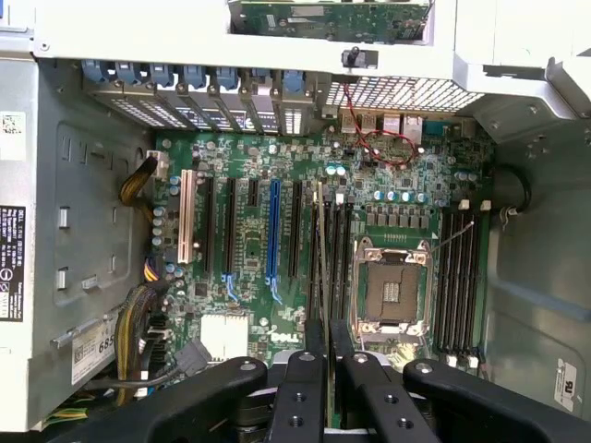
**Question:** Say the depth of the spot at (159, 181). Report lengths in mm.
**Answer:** Around 340 mm.

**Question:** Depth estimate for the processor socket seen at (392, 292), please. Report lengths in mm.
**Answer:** It's roughly 348 mm from the lens.

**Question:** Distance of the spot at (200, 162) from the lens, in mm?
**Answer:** The camera is 338 mm from the spot at (200, 162).

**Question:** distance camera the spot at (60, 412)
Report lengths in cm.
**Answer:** 28.1 cm from the camera.

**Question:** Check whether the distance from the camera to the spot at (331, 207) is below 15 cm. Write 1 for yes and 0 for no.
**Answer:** 0

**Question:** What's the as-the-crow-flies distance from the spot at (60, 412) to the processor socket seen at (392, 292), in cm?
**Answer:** I'd say 29.7 cm.

